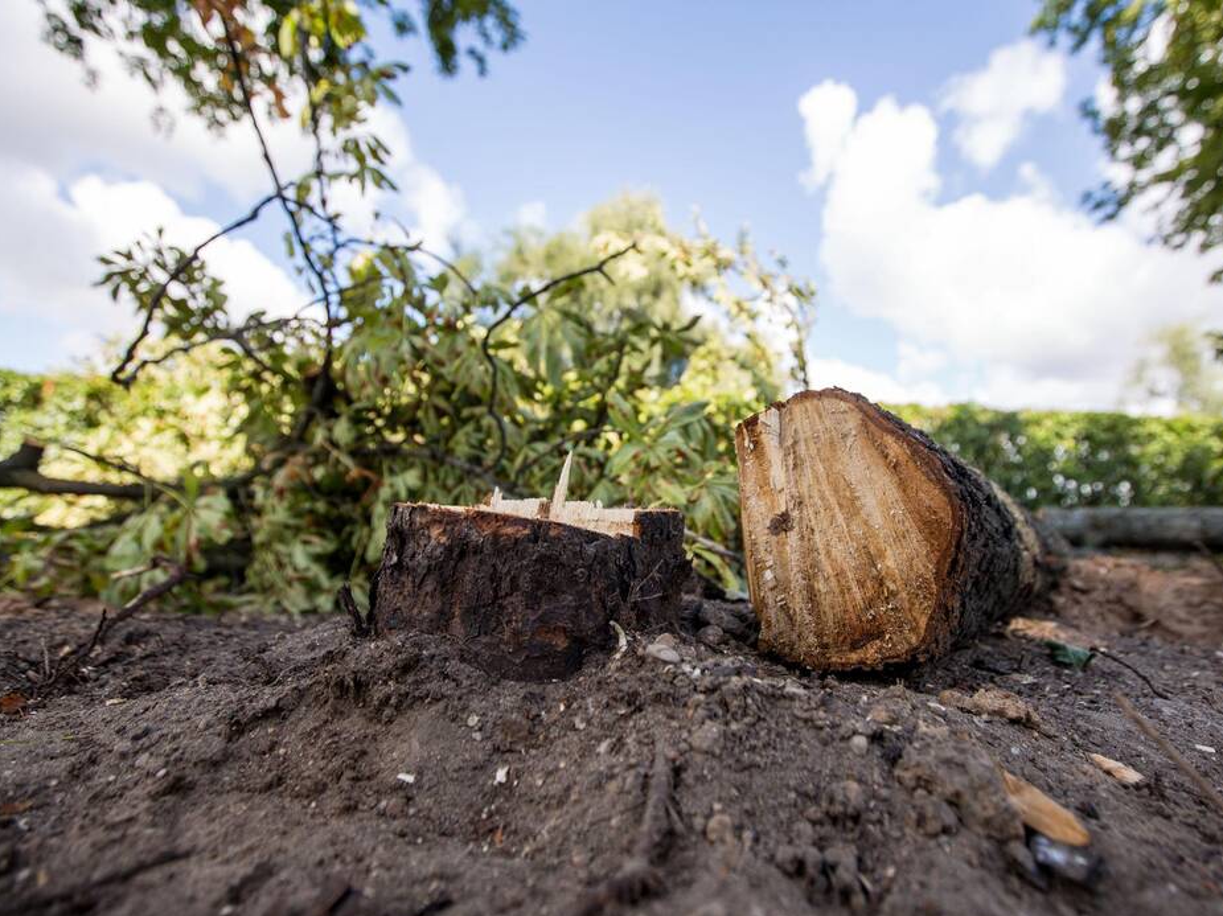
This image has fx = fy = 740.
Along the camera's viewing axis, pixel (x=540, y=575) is seven hundred thirty millimetres out.
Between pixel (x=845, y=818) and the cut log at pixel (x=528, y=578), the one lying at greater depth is the cut log at pixel (x=528, y=578).
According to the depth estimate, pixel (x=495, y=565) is seven hundred thirty-two millimetres from the camera.
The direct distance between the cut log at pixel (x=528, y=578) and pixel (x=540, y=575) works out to eleven millimetres.
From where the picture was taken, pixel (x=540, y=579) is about seven hundred twenty-nine millimetres away.
